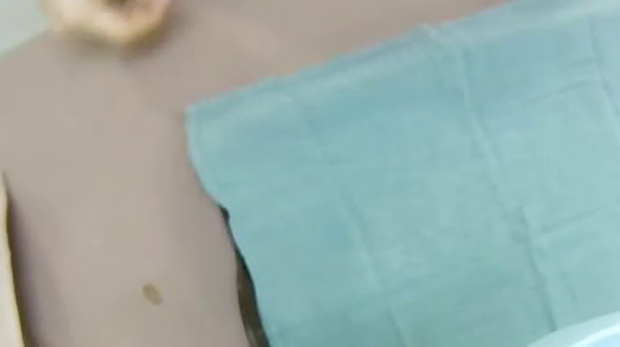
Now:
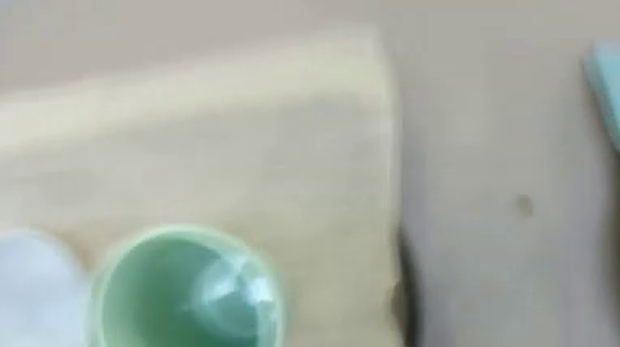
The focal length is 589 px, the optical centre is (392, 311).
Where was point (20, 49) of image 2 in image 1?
out of view
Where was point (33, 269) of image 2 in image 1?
out of view
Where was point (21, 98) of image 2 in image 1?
out of view
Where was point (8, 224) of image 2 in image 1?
out of view
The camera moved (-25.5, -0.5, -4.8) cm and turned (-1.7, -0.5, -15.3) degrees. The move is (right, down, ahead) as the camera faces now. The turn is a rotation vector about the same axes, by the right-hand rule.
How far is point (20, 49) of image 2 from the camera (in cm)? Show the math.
Match in image 1: out of view, so can't triangulate
Depth ≈ 36.1 cm
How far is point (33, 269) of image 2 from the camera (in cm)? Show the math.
Match in image 1: out of view, so can't triangulate
Depth ≈ 36.4 cm
